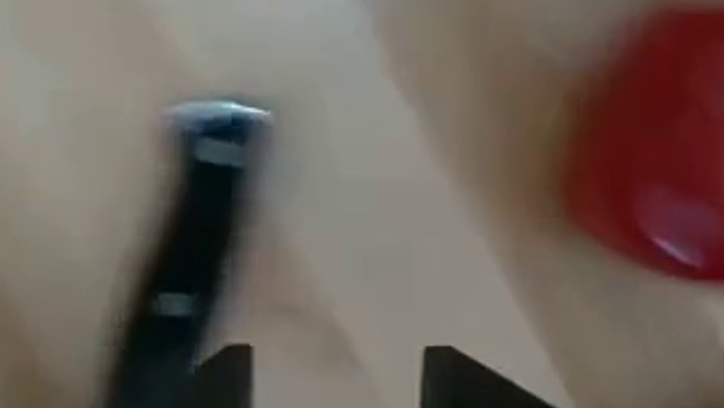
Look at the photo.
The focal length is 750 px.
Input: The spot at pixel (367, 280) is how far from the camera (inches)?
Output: About 7.5 inches.
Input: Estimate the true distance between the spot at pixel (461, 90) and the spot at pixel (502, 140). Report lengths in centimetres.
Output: About 1.7 centimetres.
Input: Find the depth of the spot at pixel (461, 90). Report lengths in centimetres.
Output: About 19.1 centimetres.
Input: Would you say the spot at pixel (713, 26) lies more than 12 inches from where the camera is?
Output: No.
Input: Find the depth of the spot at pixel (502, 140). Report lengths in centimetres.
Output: About 19.4 centimetres.
